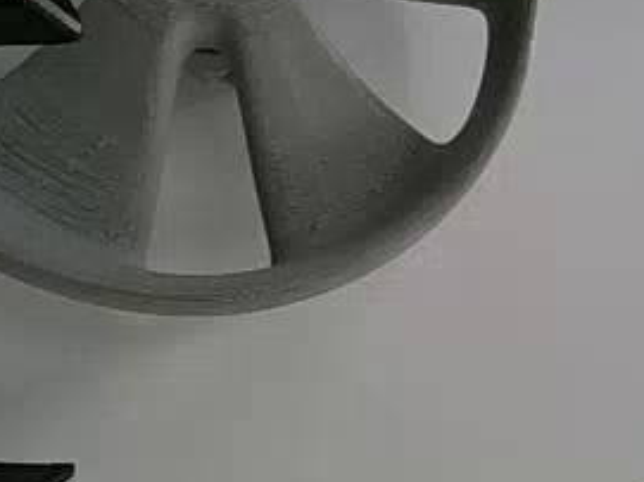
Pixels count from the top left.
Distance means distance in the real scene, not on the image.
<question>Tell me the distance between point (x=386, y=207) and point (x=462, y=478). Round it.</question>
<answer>18 cm</answer>
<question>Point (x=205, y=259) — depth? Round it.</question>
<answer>Close to 30 cm.</answer>
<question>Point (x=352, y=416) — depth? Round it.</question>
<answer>Close to 29 cm.</answer>
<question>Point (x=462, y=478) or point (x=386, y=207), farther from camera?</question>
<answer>Point (x=462, y=478) is deeper.</answer>
